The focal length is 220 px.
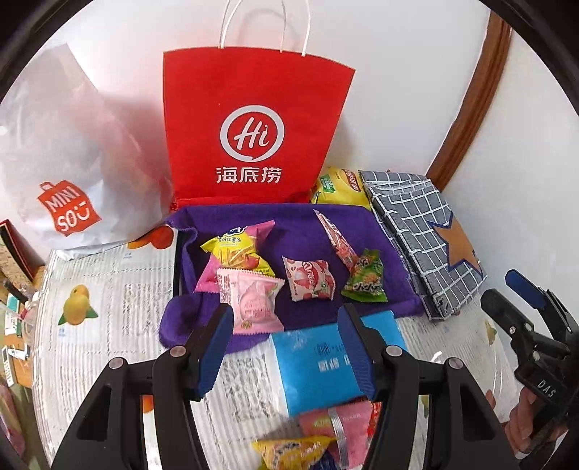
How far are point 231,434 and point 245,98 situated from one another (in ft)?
1.248

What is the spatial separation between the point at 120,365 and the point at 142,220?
288mm

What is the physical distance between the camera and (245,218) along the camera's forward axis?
35.0 centimetres

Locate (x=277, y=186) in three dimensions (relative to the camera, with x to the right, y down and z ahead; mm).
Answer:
(-12, -101, 334)

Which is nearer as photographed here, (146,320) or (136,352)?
(136,352)

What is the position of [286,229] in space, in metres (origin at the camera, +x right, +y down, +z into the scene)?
(0.002, -0.037, 0.369)

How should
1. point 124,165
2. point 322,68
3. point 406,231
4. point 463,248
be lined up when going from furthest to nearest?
point 463,248
point 406,231
point 124,165
point 322,68

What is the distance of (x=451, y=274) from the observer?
36.5cm

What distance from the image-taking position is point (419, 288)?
330mm

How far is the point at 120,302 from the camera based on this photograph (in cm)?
23.8

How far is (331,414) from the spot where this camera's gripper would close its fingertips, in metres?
0.145

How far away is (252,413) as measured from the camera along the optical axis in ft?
0.649

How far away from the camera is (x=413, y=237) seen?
0.348 metres

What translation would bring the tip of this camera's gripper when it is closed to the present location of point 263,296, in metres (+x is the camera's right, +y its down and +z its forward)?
(-0.023, 0.013, 0.106)

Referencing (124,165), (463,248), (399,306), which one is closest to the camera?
(124,165)

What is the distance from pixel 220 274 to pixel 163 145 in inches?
10.14

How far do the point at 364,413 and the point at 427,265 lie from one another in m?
0.262

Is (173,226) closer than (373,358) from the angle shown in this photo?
No

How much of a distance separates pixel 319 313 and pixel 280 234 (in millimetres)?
143

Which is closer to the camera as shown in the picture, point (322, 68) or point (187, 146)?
point (322, 68)

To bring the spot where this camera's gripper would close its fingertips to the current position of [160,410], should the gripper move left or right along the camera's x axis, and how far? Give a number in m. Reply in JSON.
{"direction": "left", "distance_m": 0.036}

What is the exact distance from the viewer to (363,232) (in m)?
0.384

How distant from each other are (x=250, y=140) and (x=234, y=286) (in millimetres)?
186

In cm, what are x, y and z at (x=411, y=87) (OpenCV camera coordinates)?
(27.8, -36.0, 32.9)

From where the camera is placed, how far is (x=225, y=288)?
0.252 metres

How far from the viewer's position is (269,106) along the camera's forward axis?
9.03 inches

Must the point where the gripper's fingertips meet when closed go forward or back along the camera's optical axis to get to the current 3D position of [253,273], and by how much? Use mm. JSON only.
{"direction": "forward", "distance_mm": 125}
